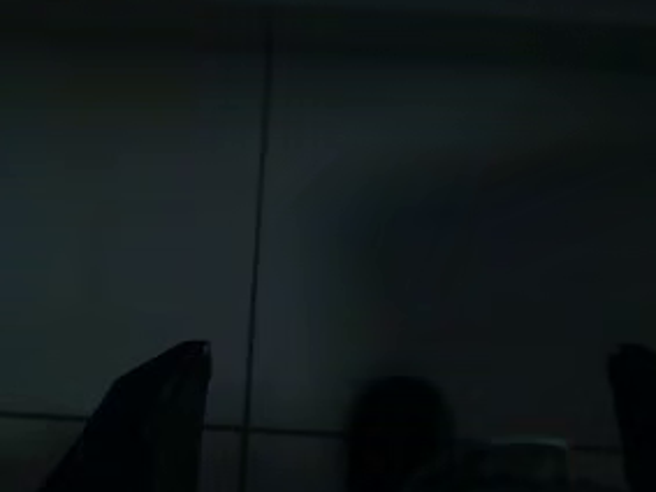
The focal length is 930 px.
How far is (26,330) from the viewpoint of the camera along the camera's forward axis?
24.60 inches

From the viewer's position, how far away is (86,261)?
2.058 feet

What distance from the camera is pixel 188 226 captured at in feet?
2.059

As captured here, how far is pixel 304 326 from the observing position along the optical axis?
622 mm

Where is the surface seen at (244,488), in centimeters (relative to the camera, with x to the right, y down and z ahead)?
(-5.6, 16.2, 61.8)

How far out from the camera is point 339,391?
619 mm

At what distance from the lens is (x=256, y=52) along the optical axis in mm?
637

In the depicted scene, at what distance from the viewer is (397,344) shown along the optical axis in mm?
621

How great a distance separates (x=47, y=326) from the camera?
2.048ft

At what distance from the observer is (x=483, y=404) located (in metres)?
0.617
